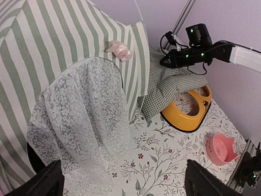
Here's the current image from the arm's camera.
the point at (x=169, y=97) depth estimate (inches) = 19.6
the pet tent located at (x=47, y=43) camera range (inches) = 5.1
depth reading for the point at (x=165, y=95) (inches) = 19.7
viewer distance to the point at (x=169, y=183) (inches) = 15.1
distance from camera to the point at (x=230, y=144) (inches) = 20.3
